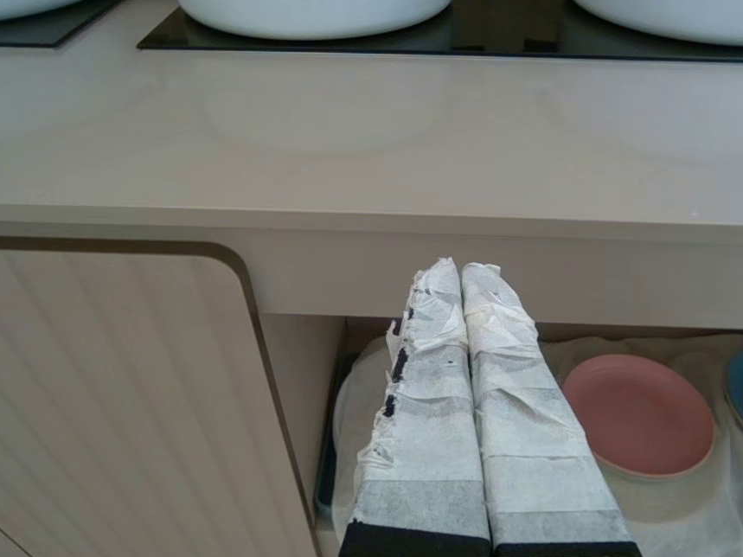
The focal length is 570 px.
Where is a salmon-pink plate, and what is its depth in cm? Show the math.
Pixel: (640, 407)
Endpoints: (614, 354), (673, 476)
Apparent size = √((673 − 614)² + (476 − 354)²) = 136 px
Real size ≈ 18.2 cm
Distance from the camera = focal length × real size / apparent size = 570 × 18.2 / 136 = 76.3 cm
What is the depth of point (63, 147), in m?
0.418
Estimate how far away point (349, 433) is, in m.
0.734
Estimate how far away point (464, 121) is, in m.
0.449
